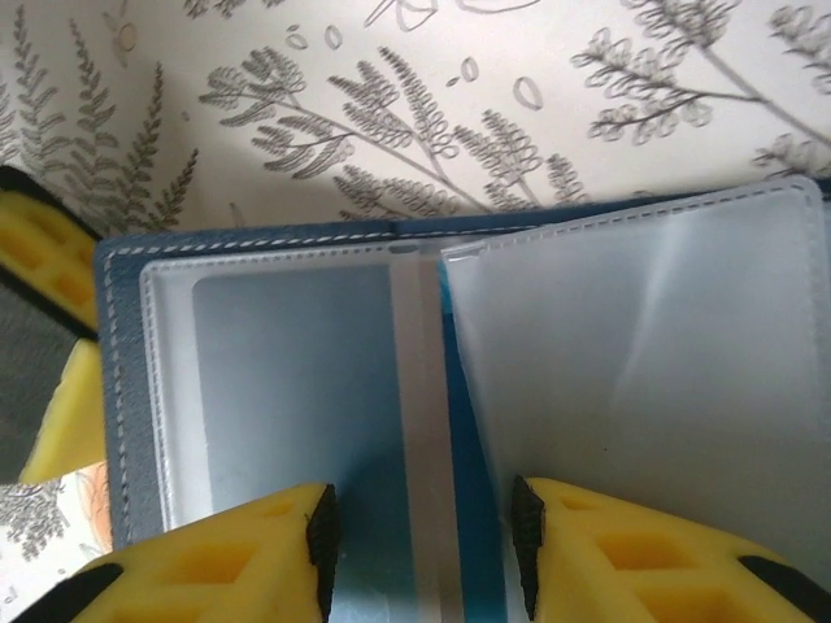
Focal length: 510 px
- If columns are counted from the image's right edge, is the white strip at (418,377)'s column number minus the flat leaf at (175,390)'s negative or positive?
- Negative
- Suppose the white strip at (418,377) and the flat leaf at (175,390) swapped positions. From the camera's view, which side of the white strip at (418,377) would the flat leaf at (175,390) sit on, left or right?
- Right
